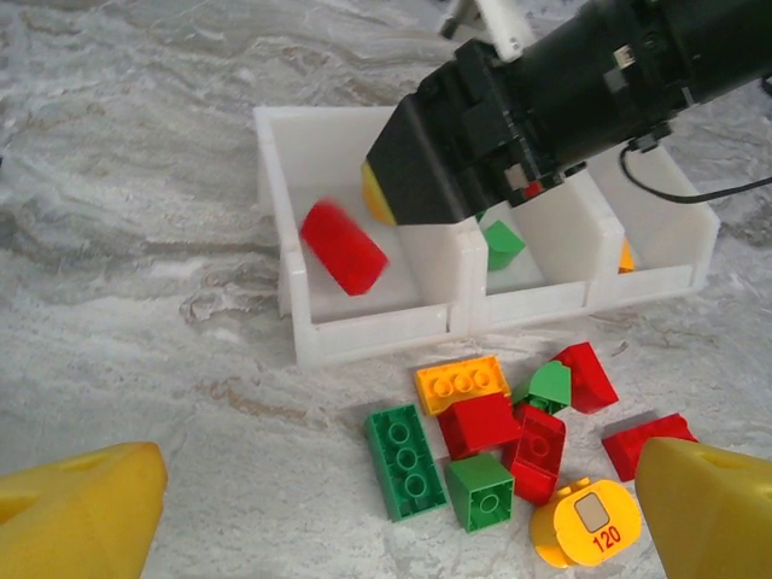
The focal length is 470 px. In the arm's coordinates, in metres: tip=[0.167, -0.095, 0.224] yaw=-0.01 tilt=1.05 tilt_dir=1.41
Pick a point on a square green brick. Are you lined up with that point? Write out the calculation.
Square green brick: at (481, 490)
Where the gripper would land if lowered vertically: (304, 554)
Gap right in the picture ≈ 0.103 m
Gap up in the picture ≈ 0.036 m
Picture right, in the arm's axes = (cos(yaw), sin(yaw)) = (cos(-0.01), sin(-0.01)) = (1.000, -0.010)
Picture up, in the arm's axes = (-sin(yaw), cos(yaw)) = (0.010, 1.000)
Move = gap right · picture right + gap up · picture up = 0.103 · (1.000, -0.010) + 0.036 · (0.010, 1.000) = (0.103, 0.035) m
New position = tip + move = (0.167, -0.095) + (0.103, 0.035) = (0.270, -0.060) m
Length of the move = √(0.103² + 0.035²) = 0.109 m
Lined up (within 0.02 m)? 0.109 ≥ 0.02, so no
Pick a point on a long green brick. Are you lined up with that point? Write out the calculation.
Long green brick: at (407, 461)
Where the gripper would land if lowered vertically: (304, 554)
Gap right in the picture ≈ 0.057 m
Gap up in the picture ≈ 0.052 m
Picture right, in the arm's axes = (cos(yaw), sin(yaw)) = (cos(-0.01), sin(-0.01)) = (1.000, -0.010)
Picture up, in the arm's axes = (-sin(yaw), cos(yaw)) = (0.010, 1.000)
Move = gap right · picture right + gap up · picture up = 0.057 · (1.000, -0.010) + 0.052 · (0.010, 1.000) = (0.058, 0.051) m
New position = tip + move = (0.167, -0.095) + (0.058, 0.051) = (0.225, -0.044) m
Length of the move = √(0.058² + 0.051²) = 0.077 m
Lined up (within 0.02 m)? 0.077 ≥ 0.02, so no
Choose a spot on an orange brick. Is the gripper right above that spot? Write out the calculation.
Orange brick: at (458, 381)
Where the gripper would land if lowered vertically: (304, 554)
Gap right in the picture ≈ 0.097 m
Gap up in the picture ≈ 0.111 m
Picture right, in the arm's axes = (cos(yaw), sin(yaw)) = (cos(-0.01), sin(-0.01)) = (1.000, -0.010)
Picture up, in the arm's axes = (-sin(yaw), cos(yaw)) = (0.010, 1.000)
Move = gap right · picture right + gap up · picture up = 0.097 · (1.000, -0.010) + 0.111 · (0.010, 1.000) = (0.098, 0.110) m
New position = tip + move = (0.167, -0.095) + (0.098, 0.110) = (0.265, 0.015) m
Length of the move = √(0.098² + 0.110²) = 0.147 m
Lined up (within 0.02 m)? 0.147 ≥ 0.02, so no
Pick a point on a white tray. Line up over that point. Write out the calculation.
White tray: at (363, 332)
Where the gripper would land if lowered vertically: (304, 554)
Gap right in the picture ≈ 0.021 m
Gap up in the picture ≈ 0.122 m
Picture right, in the arm's axes = (cos(yaw), sin(yaw)) = (cos(-0.01), sin(-0.01)) = (1.000, -0.010)
Picture up, in the arm's axes = (-sin(yaw), cos(yaw)) = (0.010, 1.000)
Move = gap right · picture right + gap up · picture up = 0.021 · (1.000, -0.010) + 0.122 · (0.010, 1.000) = (0.022, 0.122) m
New position = tip + move = (0.167, -0.095) + (0.022, 0.122) = (0.189, 0.027) m
Length of the move = √(0.022² + 0.122²) = 0.124 m
Lined up already (within 0.02 m)? 0.124 ≥ 0.02, so no
